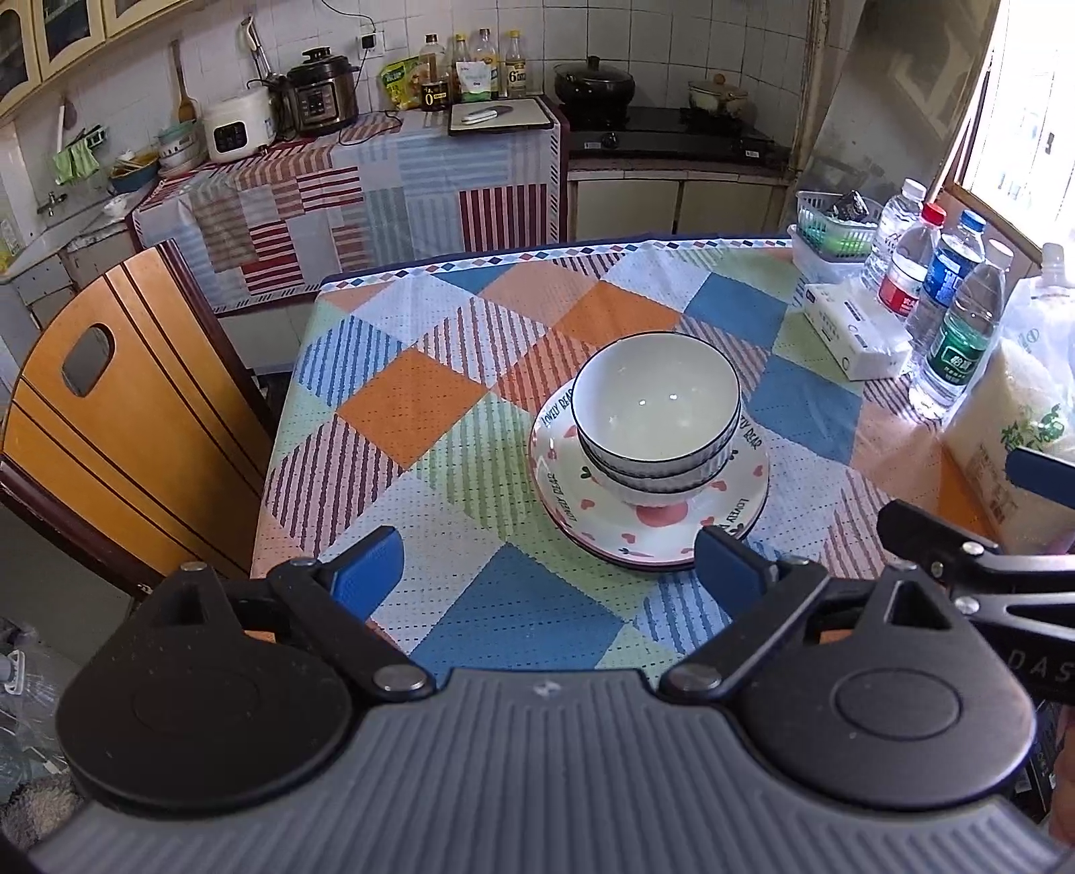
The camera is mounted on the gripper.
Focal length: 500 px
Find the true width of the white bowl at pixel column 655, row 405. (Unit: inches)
4.5 in
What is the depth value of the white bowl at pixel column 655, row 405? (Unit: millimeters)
333 mm
